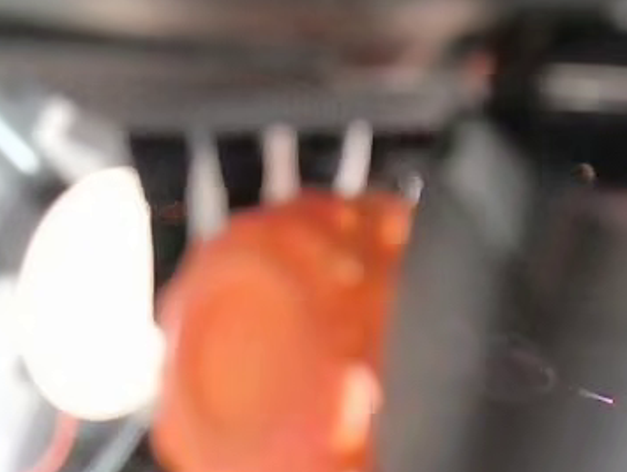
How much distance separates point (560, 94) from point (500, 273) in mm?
18

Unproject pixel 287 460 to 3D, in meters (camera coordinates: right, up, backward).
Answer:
(-0.005, -0.042, -0.097)

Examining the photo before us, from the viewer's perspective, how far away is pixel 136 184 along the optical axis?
0.391ft

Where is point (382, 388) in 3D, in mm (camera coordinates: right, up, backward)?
(10, -21, -74)

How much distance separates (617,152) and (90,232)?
13.96 inches

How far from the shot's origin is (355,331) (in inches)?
3.69

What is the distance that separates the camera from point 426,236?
6.4 cm

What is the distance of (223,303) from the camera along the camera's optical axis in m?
0.11

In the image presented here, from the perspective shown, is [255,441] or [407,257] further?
[255,441]

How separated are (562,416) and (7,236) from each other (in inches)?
13.77

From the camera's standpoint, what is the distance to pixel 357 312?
95 mm

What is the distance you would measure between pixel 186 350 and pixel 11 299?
10.63 inches

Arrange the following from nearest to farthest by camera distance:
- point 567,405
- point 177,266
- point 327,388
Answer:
point 567,405, point 327,388, point 177,266

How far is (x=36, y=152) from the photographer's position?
33.8 cm

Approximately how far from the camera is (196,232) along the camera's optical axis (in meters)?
0.12

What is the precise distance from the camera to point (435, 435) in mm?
63

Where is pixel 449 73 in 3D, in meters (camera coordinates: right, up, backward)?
(0.015, 0.018, -0.062)

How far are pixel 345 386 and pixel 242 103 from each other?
5.1 centimetres

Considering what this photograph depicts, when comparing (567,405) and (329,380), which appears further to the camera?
(329,380)

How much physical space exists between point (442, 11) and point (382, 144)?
0.08m

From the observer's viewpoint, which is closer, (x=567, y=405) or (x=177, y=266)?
(x=567, y=405)

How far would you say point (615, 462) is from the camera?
5.3cm

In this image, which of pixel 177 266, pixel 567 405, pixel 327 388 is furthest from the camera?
pixel 177 266
